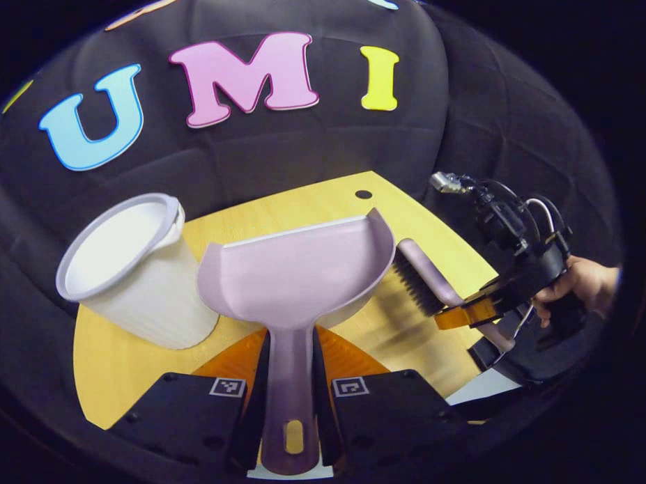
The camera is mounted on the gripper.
(1) What distance separates the spot at (x=238, y=347) from the camera, in cm? Answer in JSON.
Solution: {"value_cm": 10.8}
(2) What depth would a depth sensor at the camera report for the spot at (x=373, y=363), in cm? Answer in JSON.
Solution: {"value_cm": 9.5}
(3) How far from the spot at (x=226, y=377) is the spot at (x=386, y=393), in cm? Answer in JSON.
Solution: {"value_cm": 7.0}
(4) What's the distance to the spot at (x=226, y=377) from the camera position, in cm? Answer in JSON.
Solution: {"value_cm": 7.6}
(5) Could you check which is nearer to the camera, the spot at (x=386, y=393) or the spot at (x=296, y=405)? Answer in JSON.
Solution: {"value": "spot at (x=386, y=393)"}
(6) Please determine how far apart the spot at (x=373, y=363) and the spot at (x=368, y=379) are. I need it in cm. Answer in JSON.
Solution: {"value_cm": 2.1}
